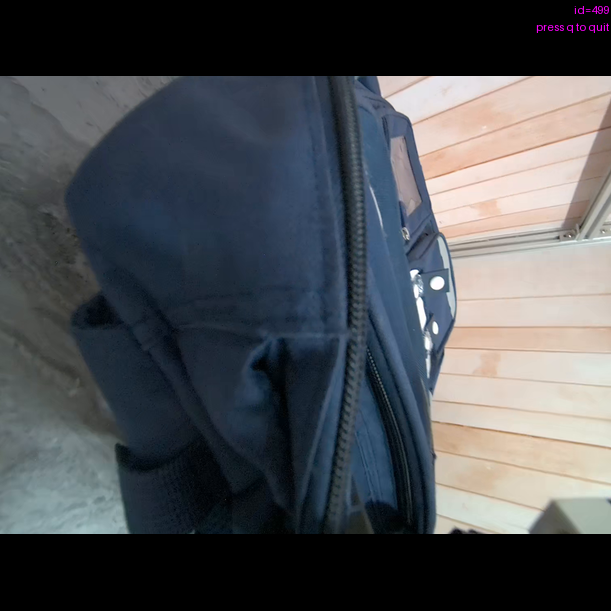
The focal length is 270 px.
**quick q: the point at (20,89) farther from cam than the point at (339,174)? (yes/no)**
Yes

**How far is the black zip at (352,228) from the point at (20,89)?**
About 13.6 cm.

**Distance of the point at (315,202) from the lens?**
About 6.3 cm from the camera.

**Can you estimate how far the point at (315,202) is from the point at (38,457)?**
~13.3 cm

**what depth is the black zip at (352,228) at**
It's 6.5 cm away.

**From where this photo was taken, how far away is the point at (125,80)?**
Roughly 13.8 cm.

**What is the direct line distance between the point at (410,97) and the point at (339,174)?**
48.4 cm or so.

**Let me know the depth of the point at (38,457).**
The depth is 10.5 cm.

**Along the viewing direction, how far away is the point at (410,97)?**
Roughly 43.0 cm.

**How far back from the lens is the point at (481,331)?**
The depth is 71.1 cm.

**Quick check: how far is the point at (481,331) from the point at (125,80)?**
Just about 81.7 cm.

